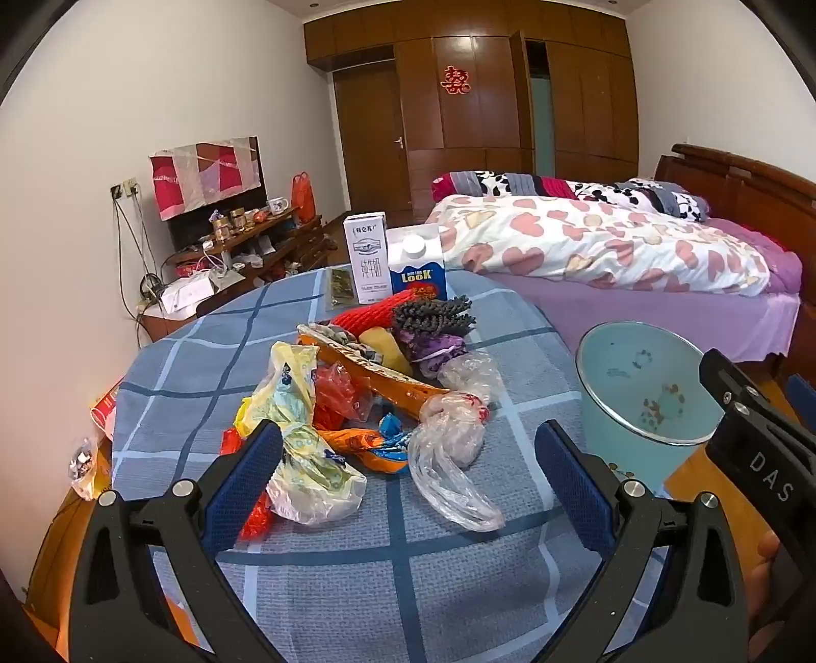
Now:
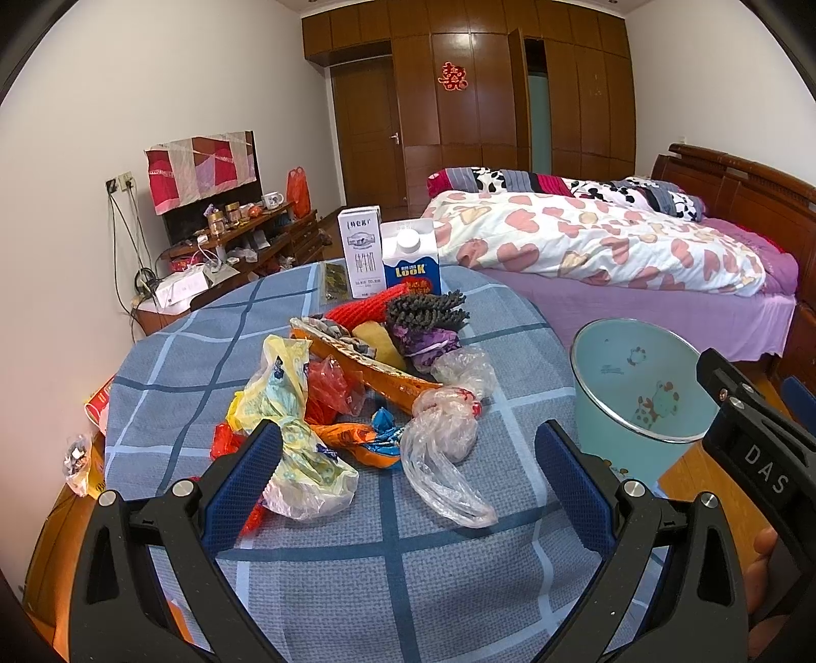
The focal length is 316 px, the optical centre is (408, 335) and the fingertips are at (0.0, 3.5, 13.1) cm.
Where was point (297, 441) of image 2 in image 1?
[306, 447]
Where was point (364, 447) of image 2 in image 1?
[372, 452]
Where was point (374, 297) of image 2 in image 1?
[381, 303]
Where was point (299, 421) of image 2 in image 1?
[307, 426]
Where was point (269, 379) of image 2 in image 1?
[277, 385]
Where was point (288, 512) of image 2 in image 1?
[296, 517]
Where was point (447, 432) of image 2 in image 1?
[454, 437]
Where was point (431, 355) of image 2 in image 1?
[438, 360]
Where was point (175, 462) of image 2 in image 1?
[182, 467]
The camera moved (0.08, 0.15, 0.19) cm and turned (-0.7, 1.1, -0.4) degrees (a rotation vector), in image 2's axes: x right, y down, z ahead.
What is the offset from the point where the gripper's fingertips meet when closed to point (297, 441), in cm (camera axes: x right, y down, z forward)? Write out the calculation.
In image 1: (306, 447)
Lens distortion: small
Corrected for the turn = (306, 447) rotated by (0.7, -1.1, 0.4) degrees = (299, 443)
Disparity in x = 299 - 297 = 2 px, too small to triangulate
Depth by eye ≈ 19.2 cm
Right of the camera ≈ -7.4 cm
Down from the camera ≈ 7.1 cm
Offset = (right, down, depth) - fingertips = (-7.4, 7.1, 19.2) - (0.0, 3.5, 13.1) = (-7.4, 3.6, 6.1) cm
Between the fingers? no
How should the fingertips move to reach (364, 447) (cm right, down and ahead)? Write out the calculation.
In image 1: (372, 452)
Lens distortion: small
Corrected for the turn = (372, 452) rotated by (0.7, -1.1, 0.4) degrees = (365, 448)
Disparity in x = 365 - 364 = 1 px, too small to triangulate
Depth by eye ≈ 22.2 cm
Right of the camera ≈ -3.2 cm
Down from the camera ≈ 8.3 cm
Offset = (right, down, depth) - fingertips = (-3.2, 8.3, 22.2) - (0.0, 3.5, 13.1) = (-3.2, 4.8, 9.1) cm
Between the fingers? no
